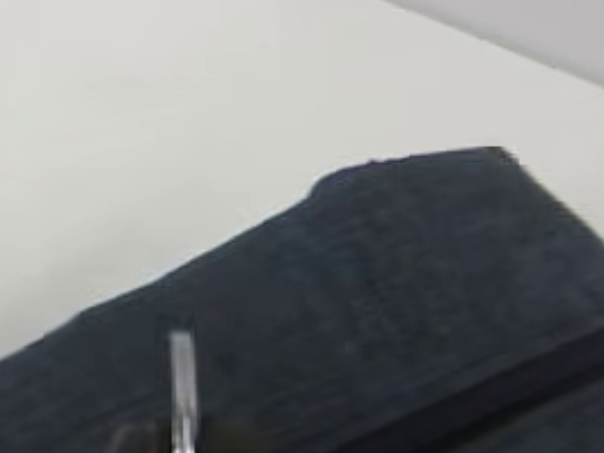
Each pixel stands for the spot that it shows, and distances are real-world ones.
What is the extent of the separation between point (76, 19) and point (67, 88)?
54 mm

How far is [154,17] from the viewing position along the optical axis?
1.906 feet

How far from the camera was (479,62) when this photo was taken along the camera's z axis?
55.2 centimetres

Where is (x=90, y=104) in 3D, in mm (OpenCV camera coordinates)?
(-102, -59, 536)

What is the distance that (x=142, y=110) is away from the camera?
20.92 inches

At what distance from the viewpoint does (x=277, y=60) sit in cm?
55.5

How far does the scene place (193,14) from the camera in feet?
1.908

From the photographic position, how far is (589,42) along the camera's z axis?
0.528 metres

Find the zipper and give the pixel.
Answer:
(488,410)

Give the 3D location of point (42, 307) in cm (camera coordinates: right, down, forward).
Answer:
(-10.6, 3.3, 45.2)

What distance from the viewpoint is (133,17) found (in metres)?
0.581

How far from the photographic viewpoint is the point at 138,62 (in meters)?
0.557
